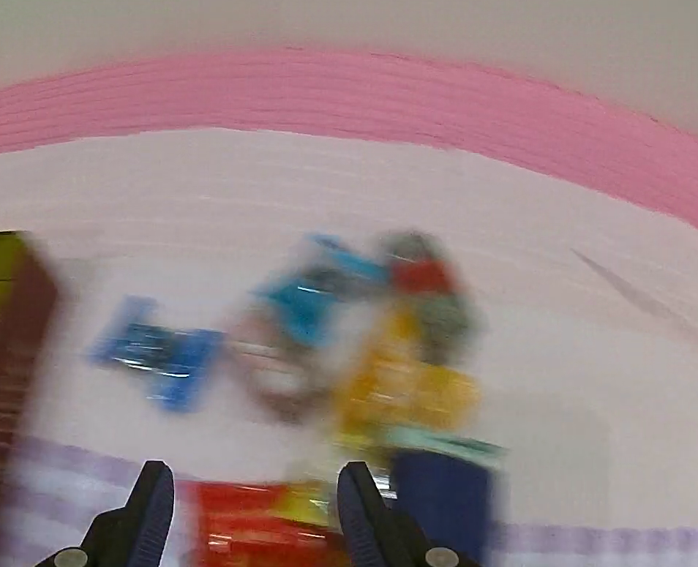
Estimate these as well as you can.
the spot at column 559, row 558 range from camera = 0.163 metres
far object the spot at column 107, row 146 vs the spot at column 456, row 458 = the spot at column 107, row 146
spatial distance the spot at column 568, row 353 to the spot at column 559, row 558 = 0.106 metres
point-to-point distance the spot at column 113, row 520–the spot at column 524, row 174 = 0.322 metres
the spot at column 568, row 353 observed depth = 0.225 metres
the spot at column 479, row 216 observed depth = 0.278 metres
